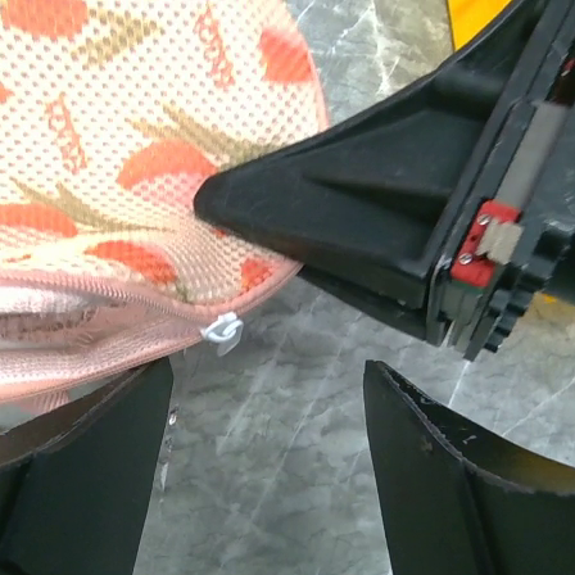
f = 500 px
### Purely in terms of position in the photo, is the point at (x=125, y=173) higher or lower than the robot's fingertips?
Higher.

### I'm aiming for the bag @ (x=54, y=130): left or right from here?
Left.

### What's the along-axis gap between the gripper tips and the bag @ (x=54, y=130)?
0.047 meters.

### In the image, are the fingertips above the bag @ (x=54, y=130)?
No.

